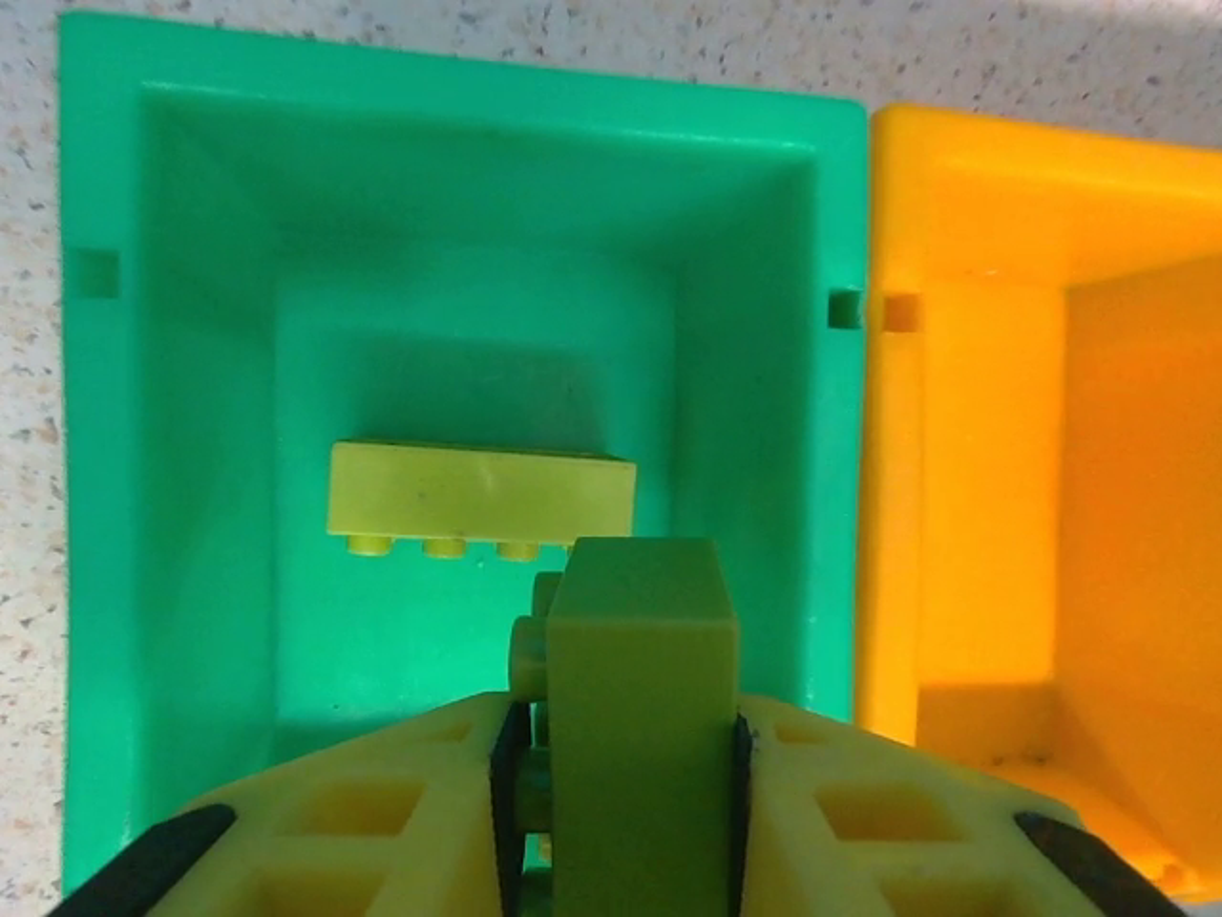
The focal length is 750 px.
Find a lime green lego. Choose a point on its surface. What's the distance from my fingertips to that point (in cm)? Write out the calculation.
Where the fingertips would meet: pixel (621, 730), depth ≈ 9.3 cm
Lime green lego: pixel (447, 497), depth ≈ 15.4 cm
Ahead = object depth - fingertip depth = 15.4 - 9.3 = 6.1 cm
Right of the fingertips ≈ -3.5 cm
Down from the fingertips ≈ -2.6 cm
Distance = sqrt(ahead^2 + right^2 + down^2) = sqrt(6.1^2 + (-3.5)^2 + (-2.6)^2) = 7.5 cm
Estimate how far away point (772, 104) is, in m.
0.121
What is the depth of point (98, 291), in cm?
10.1
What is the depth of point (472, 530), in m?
0.155
